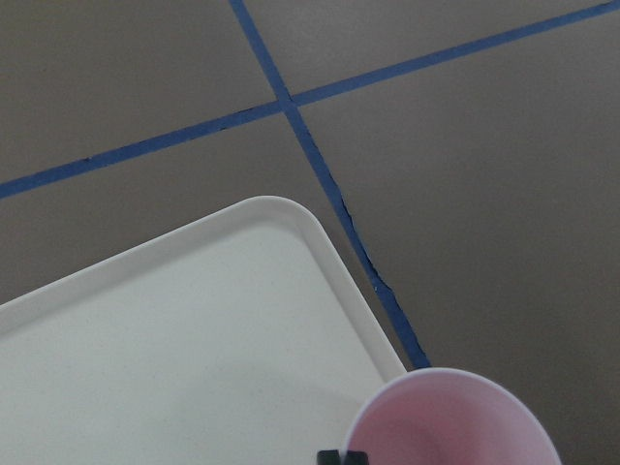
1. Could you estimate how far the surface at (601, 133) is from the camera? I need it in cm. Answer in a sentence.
It's 34 cm away.
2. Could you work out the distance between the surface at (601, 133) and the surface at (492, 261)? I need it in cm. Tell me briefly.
Somewhere around 15 cm.
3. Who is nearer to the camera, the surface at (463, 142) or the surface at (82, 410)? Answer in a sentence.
The nearer one is the surface at (82, 410).
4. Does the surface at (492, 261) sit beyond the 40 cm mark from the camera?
No.
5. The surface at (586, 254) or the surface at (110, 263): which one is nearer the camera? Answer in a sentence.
The surface at (110, 263) sits closer.
